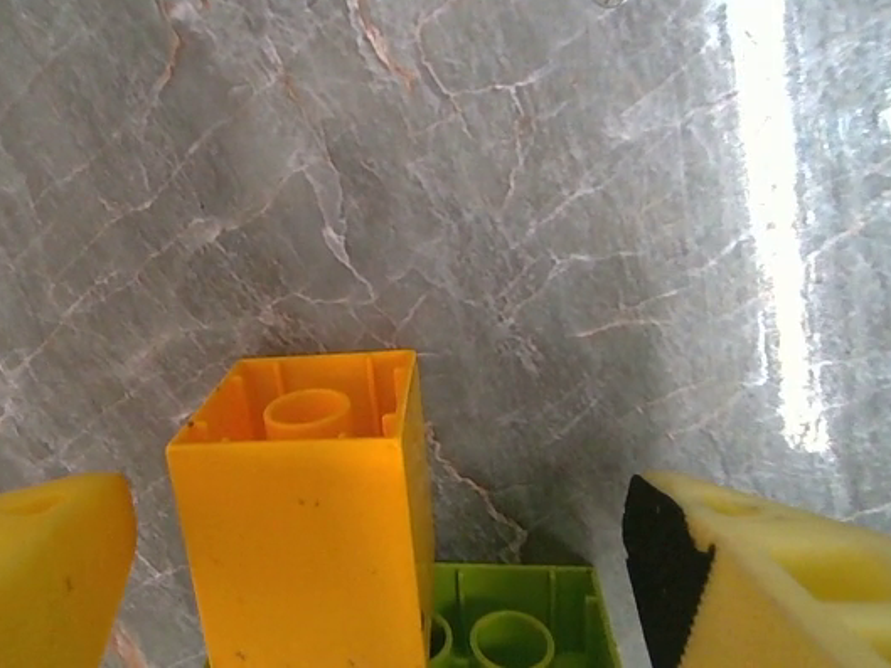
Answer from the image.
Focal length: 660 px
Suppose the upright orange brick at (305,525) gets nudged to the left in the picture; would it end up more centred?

no

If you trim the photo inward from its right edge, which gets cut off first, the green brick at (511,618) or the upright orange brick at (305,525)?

the green brick

